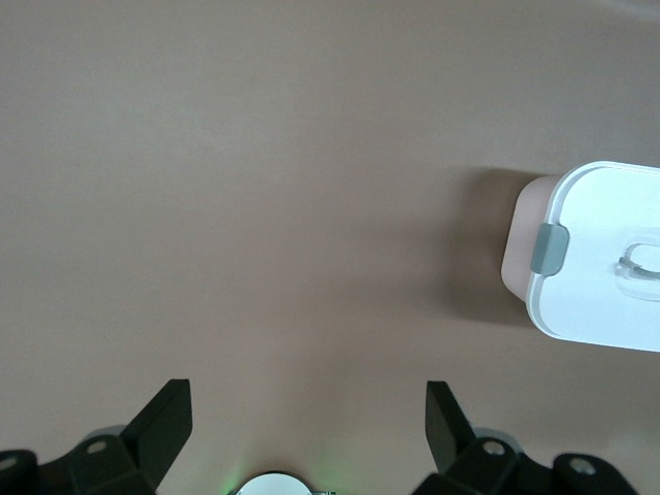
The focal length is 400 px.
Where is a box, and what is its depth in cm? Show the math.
Position in the image: (598, 259)
Endpoints: (580, 167), (580, 341)
Size in pixels = 341 − 167 = 174 px
Physical size ≈ 23.2 cm
Depth = focal length × physical size ÷ size in pixels = 400 × 23.2 ÷ 174 = 53.3 cm
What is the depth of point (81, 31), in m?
0.562
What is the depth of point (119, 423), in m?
0.682
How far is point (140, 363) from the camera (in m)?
0.663
